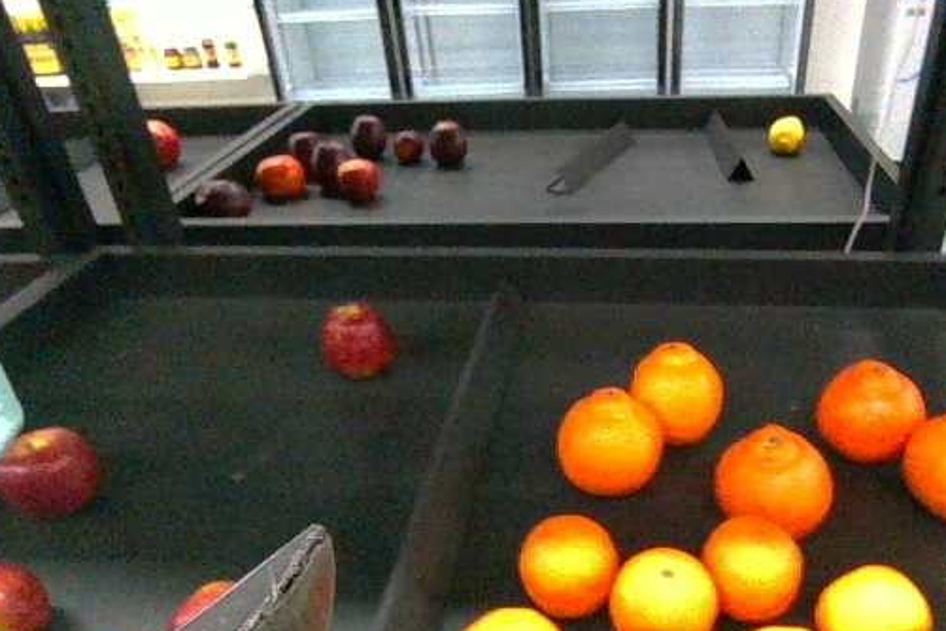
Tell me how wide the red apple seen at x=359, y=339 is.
Around 0.090m, I'd say.
